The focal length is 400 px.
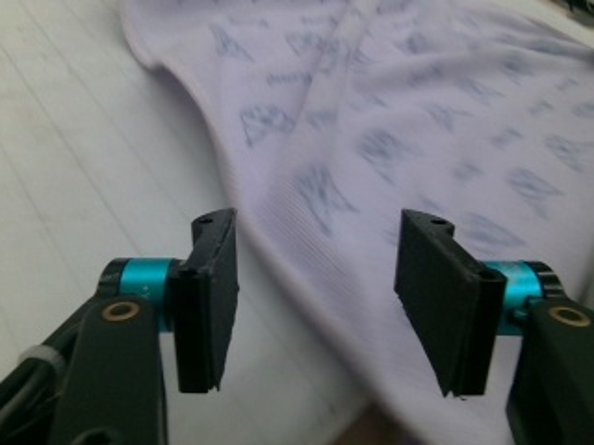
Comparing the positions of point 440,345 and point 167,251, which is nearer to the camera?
point 440,345

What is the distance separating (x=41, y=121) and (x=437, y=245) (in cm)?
15.2

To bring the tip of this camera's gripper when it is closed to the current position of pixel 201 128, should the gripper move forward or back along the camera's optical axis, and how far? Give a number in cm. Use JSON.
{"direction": "forward", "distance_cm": 5.8}

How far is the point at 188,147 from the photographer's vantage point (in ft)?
0.537

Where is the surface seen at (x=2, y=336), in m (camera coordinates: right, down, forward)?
(-0.078, 0.030, 0.102)

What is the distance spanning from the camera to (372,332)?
0.110 metres

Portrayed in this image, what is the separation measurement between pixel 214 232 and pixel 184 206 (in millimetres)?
62

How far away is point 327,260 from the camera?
0.418 ft

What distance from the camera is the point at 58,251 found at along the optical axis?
121 mm

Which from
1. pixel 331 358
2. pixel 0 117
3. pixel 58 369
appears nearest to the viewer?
pixel 58 369

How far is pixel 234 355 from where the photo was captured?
0.116 meters

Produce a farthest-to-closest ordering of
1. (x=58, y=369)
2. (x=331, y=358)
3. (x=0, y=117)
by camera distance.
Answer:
(x=0, y=117) > (x=331, y=358) > (x=58, y=369)

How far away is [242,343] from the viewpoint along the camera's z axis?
0.119 meters

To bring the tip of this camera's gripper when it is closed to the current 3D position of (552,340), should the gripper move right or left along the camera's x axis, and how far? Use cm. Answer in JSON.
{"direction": "right", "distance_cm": 3.5}

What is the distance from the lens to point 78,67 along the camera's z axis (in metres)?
0.177

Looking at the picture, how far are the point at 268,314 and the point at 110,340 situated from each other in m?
0.070

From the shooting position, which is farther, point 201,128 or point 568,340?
point 201,128

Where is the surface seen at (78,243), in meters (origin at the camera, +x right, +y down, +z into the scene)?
(-0.069, 0.007, 0.124)

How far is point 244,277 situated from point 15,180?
0.280 feet

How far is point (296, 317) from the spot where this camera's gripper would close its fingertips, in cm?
2.2

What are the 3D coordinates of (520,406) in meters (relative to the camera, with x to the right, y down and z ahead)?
(0.038, 0.031, 0.070)

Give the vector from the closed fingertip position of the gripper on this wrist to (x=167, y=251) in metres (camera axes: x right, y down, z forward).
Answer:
(-0.047, 0.002, 0.017)

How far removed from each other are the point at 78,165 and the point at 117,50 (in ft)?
0.263

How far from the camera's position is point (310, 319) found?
0.118 meters

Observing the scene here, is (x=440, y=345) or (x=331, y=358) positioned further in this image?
(x=331, y=358)

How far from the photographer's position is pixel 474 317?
71 mm

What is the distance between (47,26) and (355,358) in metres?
0.207
